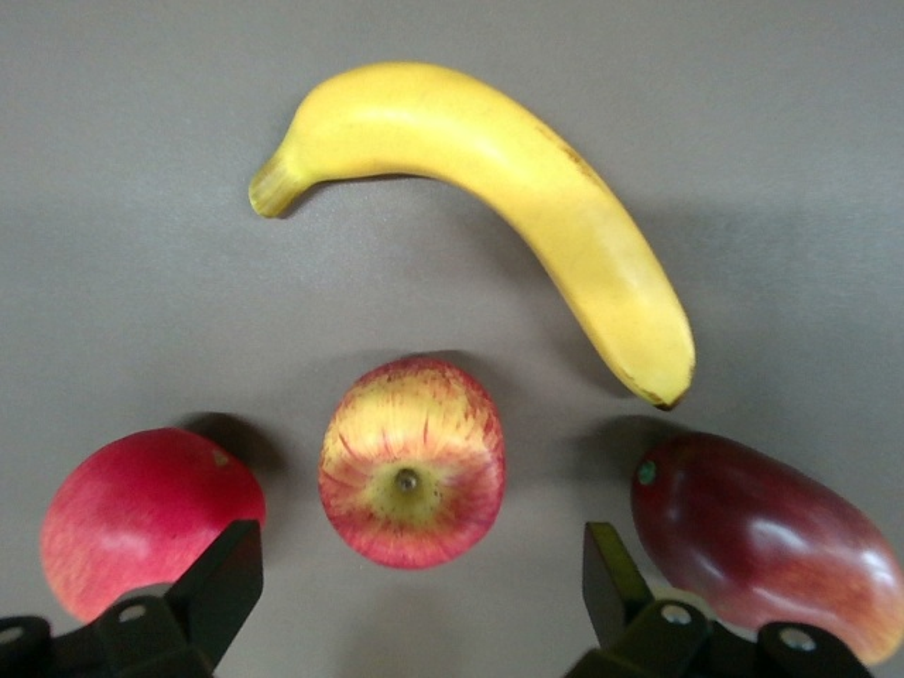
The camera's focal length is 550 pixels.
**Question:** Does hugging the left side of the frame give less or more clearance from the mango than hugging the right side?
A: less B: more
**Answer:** B

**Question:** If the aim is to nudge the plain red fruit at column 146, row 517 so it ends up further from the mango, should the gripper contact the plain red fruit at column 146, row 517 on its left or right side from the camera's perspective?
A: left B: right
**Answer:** B

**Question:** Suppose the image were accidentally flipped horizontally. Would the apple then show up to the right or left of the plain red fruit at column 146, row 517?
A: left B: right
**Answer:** A

